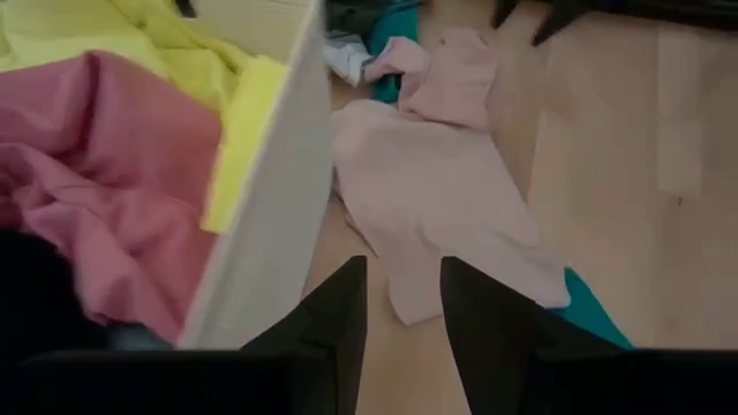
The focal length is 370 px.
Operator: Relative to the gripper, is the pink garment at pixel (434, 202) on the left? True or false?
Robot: False
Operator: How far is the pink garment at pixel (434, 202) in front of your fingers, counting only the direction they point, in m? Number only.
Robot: 0.263
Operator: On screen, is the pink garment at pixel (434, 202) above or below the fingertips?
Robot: Above
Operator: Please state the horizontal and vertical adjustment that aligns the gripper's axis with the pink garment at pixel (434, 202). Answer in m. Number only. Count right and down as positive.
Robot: [0.052, 0.065]
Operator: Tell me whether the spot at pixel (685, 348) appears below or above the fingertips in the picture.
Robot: Below
